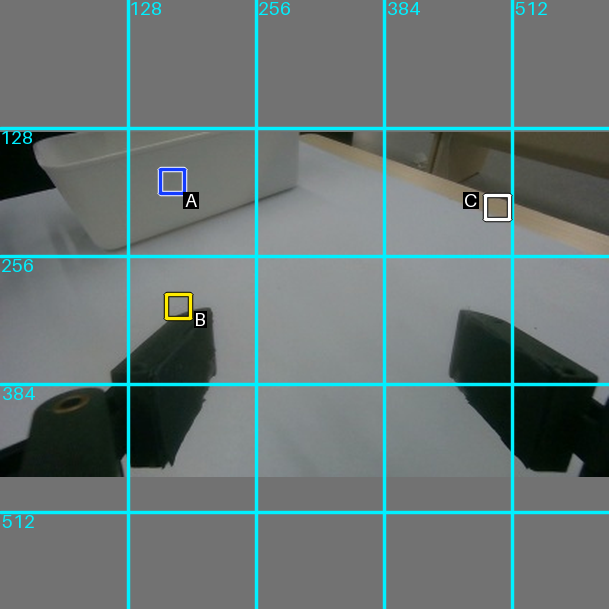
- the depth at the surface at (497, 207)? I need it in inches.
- 16.7 inches
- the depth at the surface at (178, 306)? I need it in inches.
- 10.9 inches
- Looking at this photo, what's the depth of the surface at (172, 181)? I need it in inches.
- 12.9 inches
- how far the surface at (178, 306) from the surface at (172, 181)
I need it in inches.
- 5.7 inches
